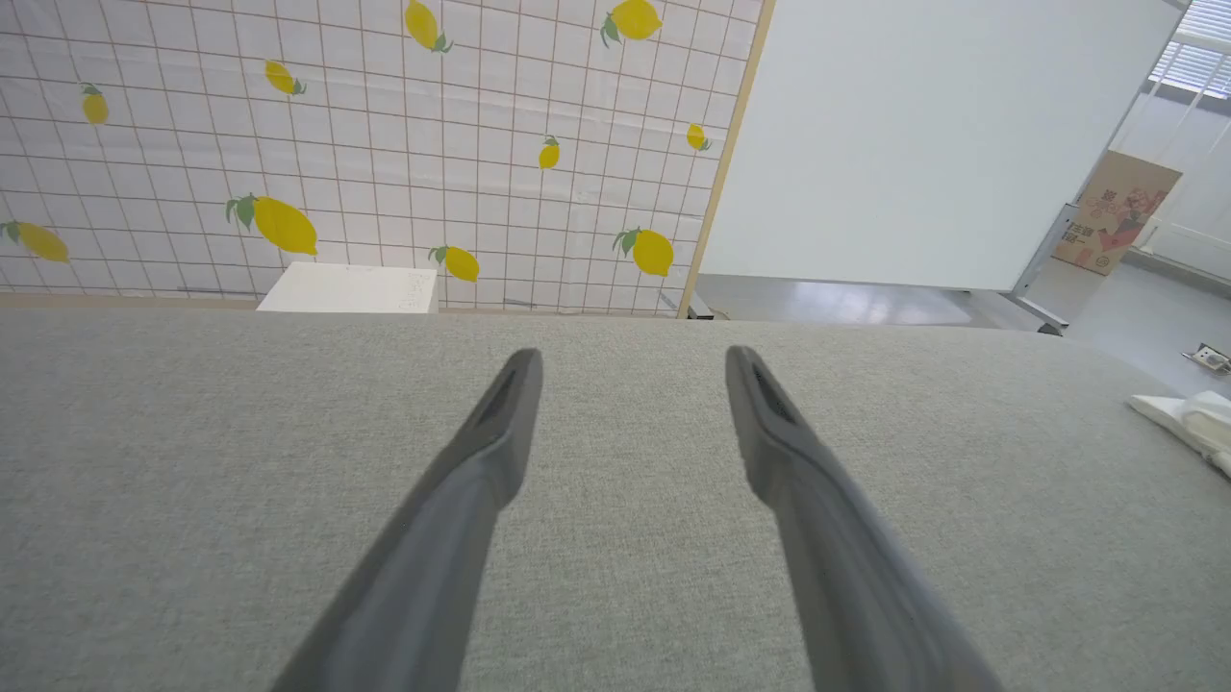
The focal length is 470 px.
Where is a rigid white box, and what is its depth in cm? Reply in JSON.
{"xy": [352, 288], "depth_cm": 72.7}
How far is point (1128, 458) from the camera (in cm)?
30.7
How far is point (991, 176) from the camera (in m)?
1.174
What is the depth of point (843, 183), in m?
1.095
